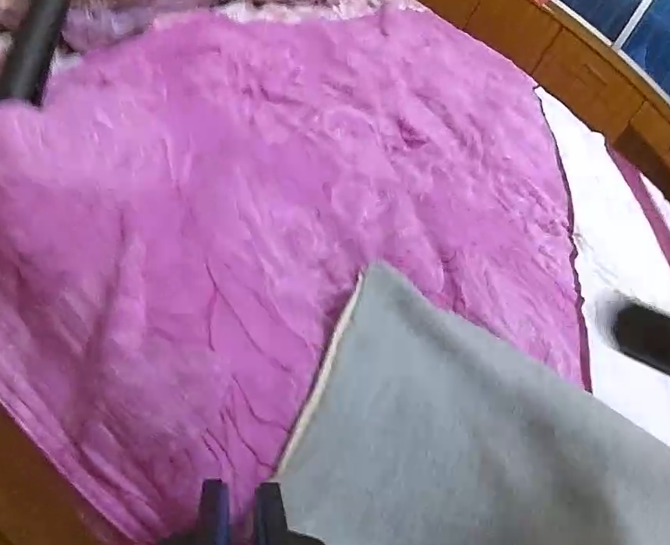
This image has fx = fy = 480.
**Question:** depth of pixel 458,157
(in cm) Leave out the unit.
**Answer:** 44.0

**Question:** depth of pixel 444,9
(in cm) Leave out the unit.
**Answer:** 207.2

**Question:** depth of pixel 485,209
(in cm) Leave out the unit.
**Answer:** 38.1

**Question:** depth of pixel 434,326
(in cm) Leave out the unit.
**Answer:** 20.5

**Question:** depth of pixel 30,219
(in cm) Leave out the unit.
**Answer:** 14.6

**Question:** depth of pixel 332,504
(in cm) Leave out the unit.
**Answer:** 12.6

